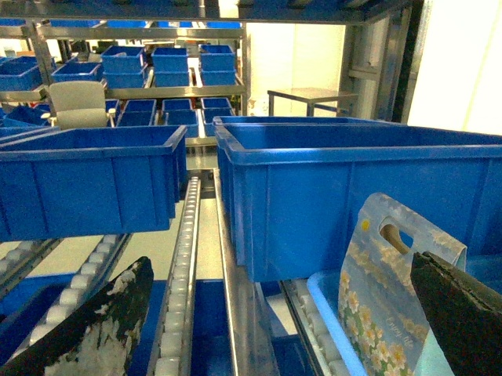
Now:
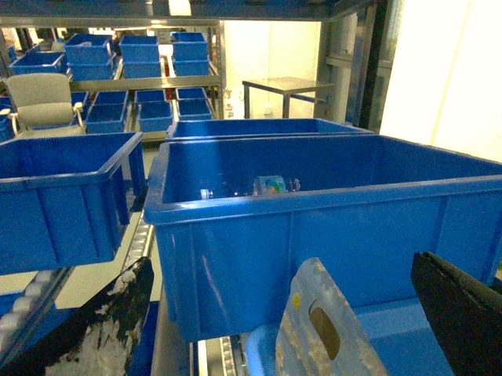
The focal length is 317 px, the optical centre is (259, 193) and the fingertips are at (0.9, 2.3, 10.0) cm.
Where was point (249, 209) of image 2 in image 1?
[318, 157]
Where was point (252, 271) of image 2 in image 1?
[316, 216]
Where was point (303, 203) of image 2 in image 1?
[361, 155]
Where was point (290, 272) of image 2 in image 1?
[348, 221]
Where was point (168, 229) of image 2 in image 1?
[250, 170]
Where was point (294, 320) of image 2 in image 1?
[363, 241]
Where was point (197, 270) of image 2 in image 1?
[270, 209]
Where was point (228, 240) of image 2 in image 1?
[299, 184]
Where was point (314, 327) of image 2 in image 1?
[385, 238]
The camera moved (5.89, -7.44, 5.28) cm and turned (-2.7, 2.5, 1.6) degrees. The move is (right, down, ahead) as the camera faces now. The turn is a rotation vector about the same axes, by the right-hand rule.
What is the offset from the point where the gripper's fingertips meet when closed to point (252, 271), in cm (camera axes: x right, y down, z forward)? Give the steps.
Same point in image 1: (316, 216)
Lens distortion: small
Without the rotation = (316, 216) rotated by (2.7, -2.5, -1.6) degrees = (302, 200)
Disparity in y = 200 - 271 = -71 px
Pixels from centre = 200 - 193 = 7 px
Depth = (focal length * move down - pixels from centre * move ahead) / disparity = (317 * (-7.44) - 7 * 5.28) / (-71) = (-2358.48 - 36.96) / (-71) = -2395.44 / (-71) = 33.7 cm
Right of the camera = (x - centre x) * depth / focal length = (252 - 259) * 33.7 / 317 = -0.7 cm
Down from the camera = (y - centre y) * depth / focal length = (271 - 193) * 33.7 / 317 = 8.3 cm
Offset = (right, down, depth) - fingertips = (-0.7, 8.3, 33.7) - (0.9, 2.3, 10.0) = (-1.6, 6.0, 23.7) cm
Between the fingers? no
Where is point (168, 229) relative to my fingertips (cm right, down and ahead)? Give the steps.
Same point in image 1: (250, 170)
Lens distortion: small
Without the rotation = (250, 170) rotated by (2.7, -2.5, -1.6) degrees = (235, 155)
Disparity in y = 155 - 229 = -74 px
Pixels from centre = 155 - 193 = -38 px
Depth = (focal length * move down - pixels from centre * move ahead) / disparity = (317 * (-7.44) - (-38) * 5.28) / (-74) = (-2358.48 - (-200.64)) / (-74) = -2157.84 / (-74) = 29.2 cm
Right of the camera = (x - centre x) * depth / focal length = (168 - 259) * 29.2 / 317 = -8.4 cm
Down from the camera = (y - centre y) * depth / focal length = (229 - 193) * 29.2 / 317 = 3.3 cm
Offset = (right, down, depth) - fingertips = (-8.4, 3.3, 29.2) - (0.9, 2.3, 10.0) = (-9.3, 1.0, 19.2) cm
Between the fingers? no
